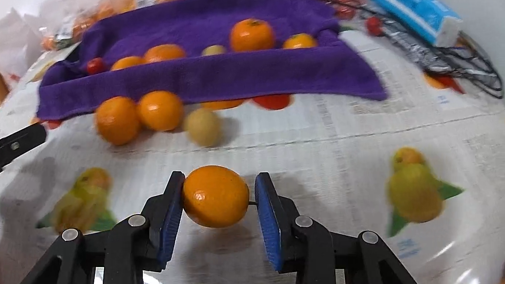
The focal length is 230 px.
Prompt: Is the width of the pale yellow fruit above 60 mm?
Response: no

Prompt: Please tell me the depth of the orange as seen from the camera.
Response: 98 mm

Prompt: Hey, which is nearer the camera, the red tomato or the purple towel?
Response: the purple towel

